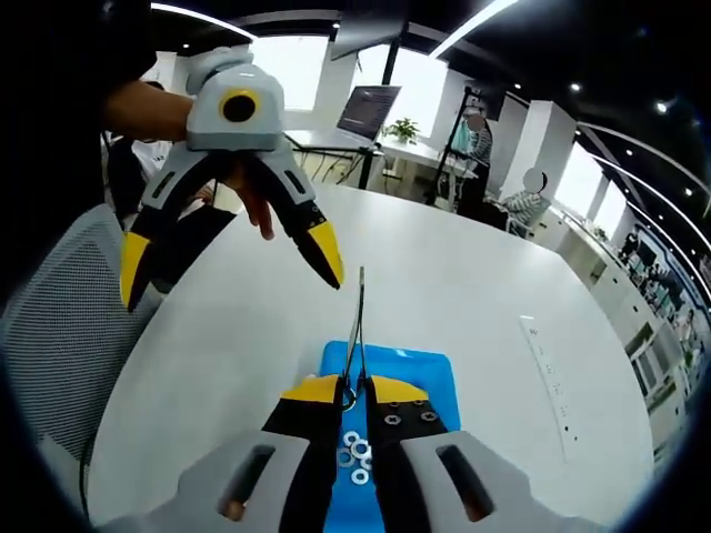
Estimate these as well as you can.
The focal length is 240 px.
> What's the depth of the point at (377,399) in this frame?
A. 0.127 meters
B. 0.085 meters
B. 0.085 meters
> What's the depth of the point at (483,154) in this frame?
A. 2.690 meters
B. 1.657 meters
B. 1.657 meters
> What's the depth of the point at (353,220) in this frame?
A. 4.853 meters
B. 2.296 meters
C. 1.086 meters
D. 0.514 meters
D. 0.514 meters
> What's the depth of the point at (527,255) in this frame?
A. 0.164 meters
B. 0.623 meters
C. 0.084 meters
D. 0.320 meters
B. 0.623 meters
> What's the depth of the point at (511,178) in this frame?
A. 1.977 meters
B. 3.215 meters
B. 3.215 meters
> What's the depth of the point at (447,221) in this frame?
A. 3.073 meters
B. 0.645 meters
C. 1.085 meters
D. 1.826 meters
B. 0.645 meters
